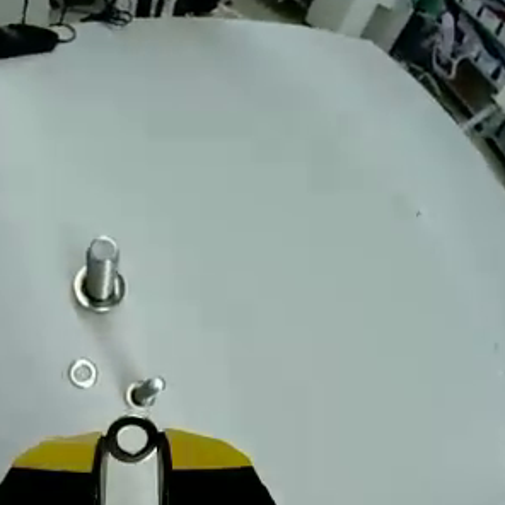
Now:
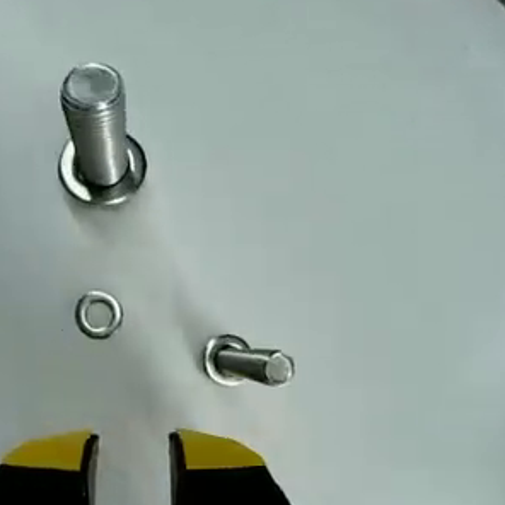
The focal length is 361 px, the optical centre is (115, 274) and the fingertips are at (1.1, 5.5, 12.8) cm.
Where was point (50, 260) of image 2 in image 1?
[57, 338]
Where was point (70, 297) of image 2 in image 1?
[65, 361]
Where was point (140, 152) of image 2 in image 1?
[122, 283]
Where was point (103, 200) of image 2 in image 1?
[95, 308]
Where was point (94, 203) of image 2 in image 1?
[90, 309]
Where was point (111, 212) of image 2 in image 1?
[100, 315]
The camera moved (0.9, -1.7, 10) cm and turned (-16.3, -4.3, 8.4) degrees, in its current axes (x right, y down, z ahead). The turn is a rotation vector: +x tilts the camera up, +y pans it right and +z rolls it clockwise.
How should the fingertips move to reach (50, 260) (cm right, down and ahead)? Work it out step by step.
In image 1: (57, 338)
Lens distortion: small
Corrected for the turn = (57, 338) rotated by (16.3, 4.3, -8.4) degrees = (87, 240)
Shift in x = 87 - 50 = 37 px
Pixels from centre = 87 - 115 = -28 px
Depth = (focal length * move right - pixels from centre * move ahead) / shift = (361 * 0.9 - (-28) * 10) / 37 = (324.9 - (-280)) / 37 = 604.9 / 37 = 16.3 cm
Right of the camera = (x - centre x) * depth / focal length = (50 - 115) * 16.3 / 361 = -2.9 cm
Down from the camera = (y - centre y) * depth / focal length = (260 - 274) * 16.3 / 361 = -0.6 cm
Offset = (right, down, depth) - fingertips = (-2.9, -0.6, 16.3) - (1.1, 5.5, 12.8) = (-4.0, -6.1, 3.5) cm
Between the fingers? no
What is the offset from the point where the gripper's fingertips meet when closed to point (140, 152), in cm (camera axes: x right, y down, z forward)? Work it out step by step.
In image 1: (122, 283)
Lens distortion: too large to triangulate
Depth ≈ 14.5 cm
Right of the camera ≈ 1.1 cm
Down from the camera ≈ -5.1 cm
Offset = (right, down, depth) - fingertips = (1.1, -5.1, 14.5) - (1.1, 5.5, 12.8) = (0.0, -10.6, 1.7) cm
Between the fingers? no
